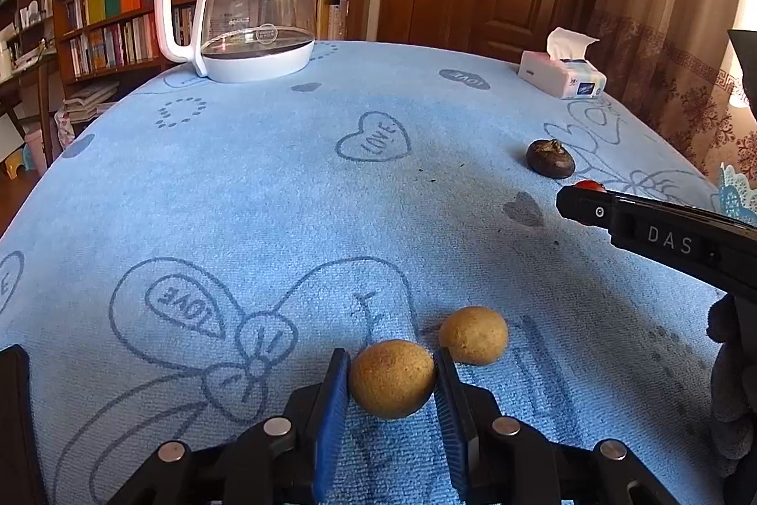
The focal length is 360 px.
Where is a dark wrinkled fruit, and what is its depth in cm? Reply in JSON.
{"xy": [547, 157], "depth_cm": 25.9}
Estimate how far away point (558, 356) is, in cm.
15.3
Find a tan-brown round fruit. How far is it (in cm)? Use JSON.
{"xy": [393, 375], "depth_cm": 10.4}
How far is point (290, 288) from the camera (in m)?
0.16
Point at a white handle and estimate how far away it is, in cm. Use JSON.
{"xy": [177, 52], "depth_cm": 31.1}
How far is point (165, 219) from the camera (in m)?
0.18
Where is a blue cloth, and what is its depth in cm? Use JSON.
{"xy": [186, 270], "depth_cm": 15.9}
